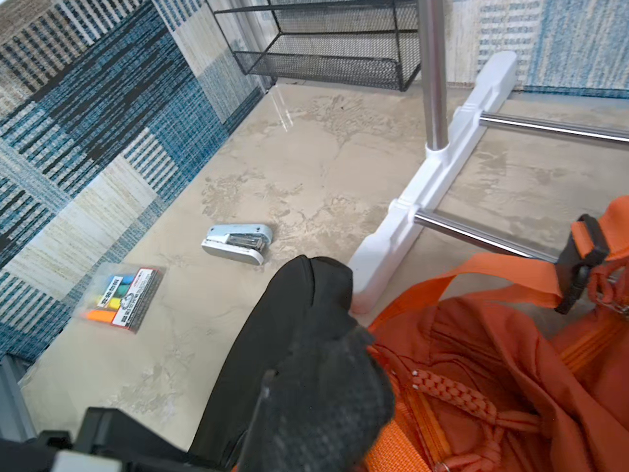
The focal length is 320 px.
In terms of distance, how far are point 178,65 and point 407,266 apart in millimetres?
550

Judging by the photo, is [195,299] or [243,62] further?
[243,62]

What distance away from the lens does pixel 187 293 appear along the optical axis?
1.524 feet

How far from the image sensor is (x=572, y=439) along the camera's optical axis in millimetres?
193

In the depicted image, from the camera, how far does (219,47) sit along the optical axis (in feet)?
2.181

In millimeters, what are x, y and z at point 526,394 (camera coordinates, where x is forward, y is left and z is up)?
(224, -132, -93)

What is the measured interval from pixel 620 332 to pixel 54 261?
72.6cm

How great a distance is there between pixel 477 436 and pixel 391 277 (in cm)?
18.2

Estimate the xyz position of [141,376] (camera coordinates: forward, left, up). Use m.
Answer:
(0.410, 0.231, -0.173)

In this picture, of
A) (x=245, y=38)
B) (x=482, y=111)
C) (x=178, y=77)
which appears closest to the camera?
(x=482, y=111)

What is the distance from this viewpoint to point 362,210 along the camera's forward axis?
18.22 inches

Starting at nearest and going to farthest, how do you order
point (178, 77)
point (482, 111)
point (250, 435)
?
1. point (250, 435)
2. point (482, 111)
3. point (178, 77)

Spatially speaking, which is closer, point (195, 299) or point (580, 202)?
point (580, 202)

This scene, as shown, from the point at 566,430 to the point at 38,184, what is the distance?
2.192 feet

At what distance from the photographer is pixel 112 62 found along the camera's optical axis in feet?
1.659

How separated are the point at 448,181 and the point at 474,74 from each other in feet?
0.693

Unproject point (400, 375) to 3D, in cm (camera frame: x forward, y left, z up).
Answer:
(27.5, -6.8, -10.5)

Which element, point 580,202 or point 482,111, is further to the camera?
point 482,111

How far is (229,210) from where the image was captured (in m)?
0.540

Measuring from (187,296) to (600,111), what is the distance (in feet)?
1.940

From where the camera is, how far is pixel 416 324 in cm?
30.0

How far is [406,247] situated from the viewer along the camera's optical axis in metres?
0.395

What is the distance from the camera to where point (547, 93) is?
491mm
